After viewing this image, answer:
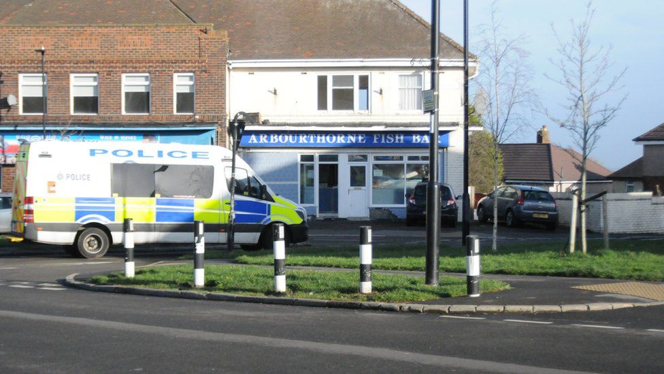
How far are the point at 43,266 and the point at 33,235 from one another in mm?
1518

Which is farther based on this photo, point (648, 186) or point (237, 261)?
point (648, 186)

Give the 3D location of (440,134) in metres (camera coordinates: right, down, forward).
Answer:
(4.46, -2.15, 32.03)

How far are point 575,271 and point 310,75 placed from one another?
20.2 meters

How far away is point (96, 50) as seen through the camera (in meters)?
31.2

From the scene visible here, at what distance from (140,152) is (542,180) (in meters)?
46.3

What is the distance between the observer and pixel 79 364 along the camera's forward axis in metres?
7.29

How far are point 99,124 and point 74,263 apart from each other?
13685mm

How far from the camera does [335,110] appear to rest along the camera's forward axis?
32531mm

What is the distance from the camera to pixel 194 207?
20312mm

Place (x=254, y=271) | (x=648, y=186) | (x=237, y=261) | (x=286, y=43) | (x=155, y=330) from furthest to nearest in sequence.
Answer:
1. (x=648, y=186)
2. (x=286, y=43)
3. (x=237, y=261)
4. (x=254, y=271)
5. (x=155, y=330)

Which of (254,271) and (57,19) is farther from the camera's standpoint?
(57,19)

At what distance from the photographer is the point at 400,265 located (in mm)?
15195

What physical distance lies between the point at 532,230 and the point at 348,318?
20.5 m

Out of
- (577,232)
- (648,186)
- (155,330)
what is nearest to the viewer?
(155,330)

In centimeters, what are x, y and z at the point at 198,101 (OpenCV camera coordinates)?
(-532, -340, 3117)

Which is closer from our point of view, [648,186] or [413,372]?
[413,372]

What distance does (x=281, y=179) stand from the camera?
32562 millimetres

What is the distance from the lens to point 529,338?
8297 mm

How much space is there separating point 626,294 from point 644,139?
3847cm

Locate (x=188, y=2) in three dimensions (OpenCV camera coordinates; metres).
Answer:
(-6.67, -8.55, 36.12)

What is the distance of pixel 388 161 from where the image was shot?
3275 cm

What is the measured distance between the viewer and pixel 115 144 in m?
20.0
